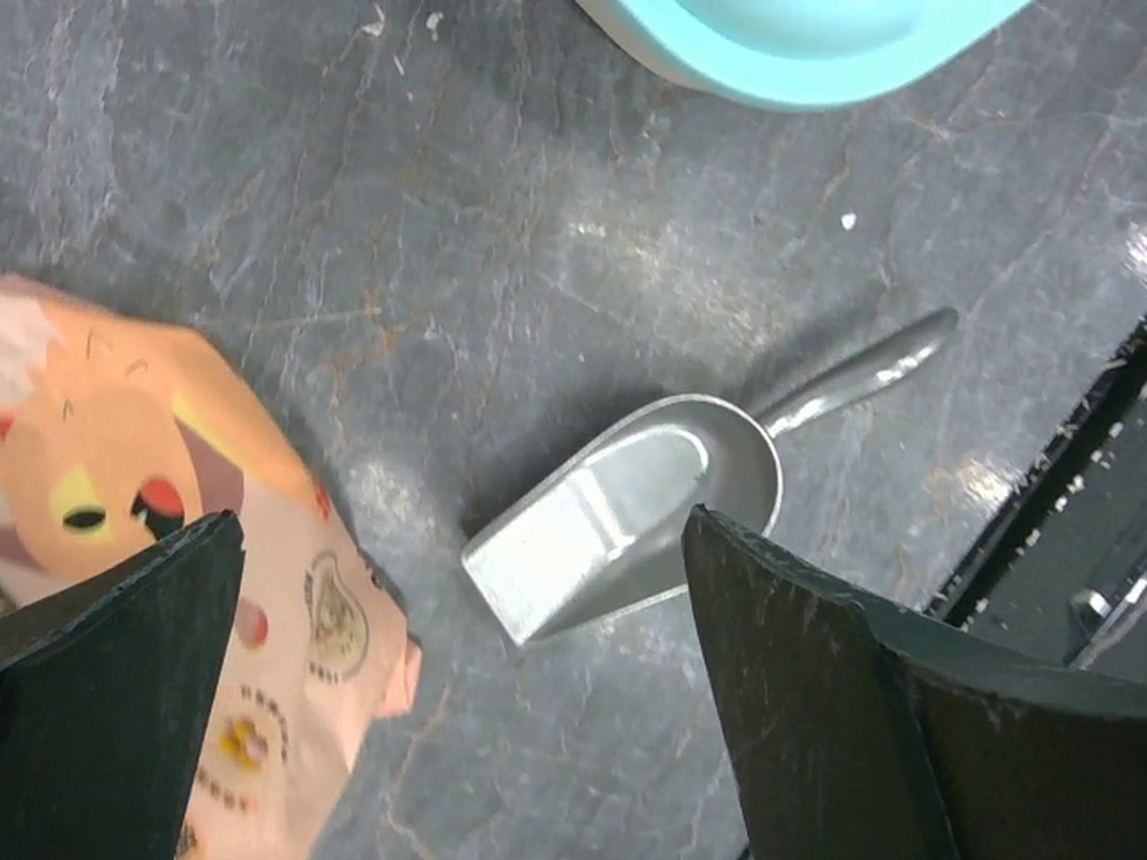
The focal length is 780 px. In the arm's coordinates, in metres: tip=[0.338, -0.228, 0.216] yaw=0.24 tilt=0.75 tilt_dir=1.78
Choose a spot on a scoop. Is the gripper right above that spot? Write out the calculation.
Scoop: pixel (574, 559)
Going straight down, the gripper lands at: (451, 413)
Offset right in the picture: about 0.057 m
Offset up in the picture: about -0.067 m
Picture right, in the arm's axes = (cos(yaw), sin(yaw)) = (cos(0.24), sin(0.24)) = (0.971, 0.238)
Picture up, in the arm's axes = (-sin(yaw), cos(yaw)) = (-0.238, 0.971)
Move = offset right * picture right + offset up * picture up = 0.057 * (0.971, 0.238) + (-0.067) * (-0.238, 0.971) = (0.071, -0.051) m
Goal = tip + move = (0.338, -0.228) + (0.071, -0.051) = (0.409, -0.279) m
Distance to move = sqrt(0.071^2 + (-0.051)^2) = 0.087 m
Lined up (within 0.02 m)? 0.087 >= 0.02, so no
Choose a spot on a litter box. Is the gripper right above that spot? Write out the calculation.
Litter box: pixel (791, 54)
Going straight down, the gripper lands at: (451, 413)
Offset right in the picture: about 0.107 m
Offset up in the picture: about 0.126 m
Picture right, in the arm's axes = (cos(yaw), sin(yaw)) = (cos(0.24), sin(0.24)) = (0.971, 0.238)
Picture up, in the arm's axes = (-sin(yaw), cos(yaw)) = (-0.238, 0.971)
Move = offset right * picture right + offset up * picture up = 0.107 * (0.971, 0.238) + 0.126 * (-0.238, 0.971) = (0.074, 0.148) m
Goal = tip + move = (0.338, -0.228) + (0.074, 0.148) = (0.412, -0.080) m
Distance to move = sqrt(0.074^2 + 0.148^2) = 0.165 m
Lined up (within 0.02 m)? 0.165 >= 0.02, so no
